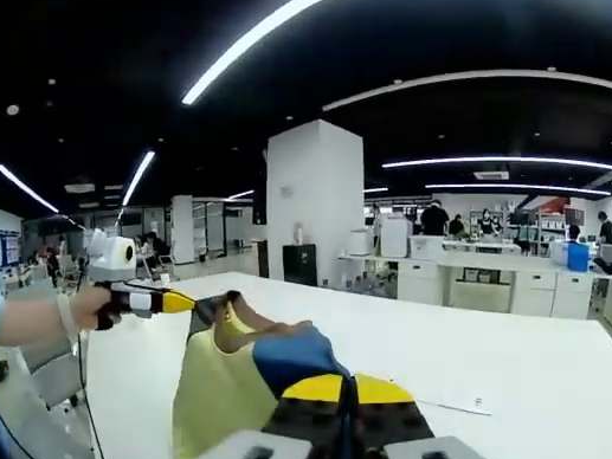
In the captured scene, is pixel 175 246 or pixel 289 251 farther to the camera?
pixel 175 246

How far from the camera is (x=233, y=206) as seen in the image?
5.529 metres

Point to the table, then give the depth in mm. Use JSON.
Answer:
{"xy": [545, 368], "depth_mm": 289}

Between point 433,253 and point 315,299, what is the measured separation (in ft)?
5.198

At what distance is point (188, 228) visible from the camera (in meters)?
5.457

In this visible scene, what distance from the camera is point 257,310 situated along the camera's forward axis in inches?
37.76

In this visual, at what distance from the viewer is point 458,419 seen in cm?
26.5

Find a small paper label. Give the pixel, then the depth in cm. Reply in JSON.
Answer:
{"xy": [474, 402], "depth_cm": 29.0}

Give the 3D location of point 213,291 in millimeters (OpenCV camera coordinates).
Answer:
(-515, 325, 1273)

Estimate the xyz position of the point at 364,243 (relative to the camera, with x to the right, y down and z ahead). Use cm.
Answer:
(61.4, 14.3, 259.2)

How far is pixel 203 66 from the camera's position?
1956 millimetres

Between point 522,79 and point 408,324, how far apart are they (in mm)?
3095

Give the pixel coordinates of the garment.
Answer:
[219,386]

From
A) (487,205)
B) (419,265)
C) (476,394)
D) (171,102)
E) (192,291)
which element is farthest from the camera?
(487,205)

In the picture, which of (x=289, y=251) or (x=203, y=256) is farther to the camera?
(x=203, y=256)

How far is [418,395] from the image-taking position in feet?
1.174

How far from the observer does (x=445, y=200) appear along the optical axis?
5.260 meters

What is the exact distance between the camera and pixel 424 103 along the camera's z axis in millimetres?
2749

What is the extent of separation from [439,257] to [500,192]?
419.6cm

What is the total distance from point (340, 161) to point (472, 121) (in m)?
2.197
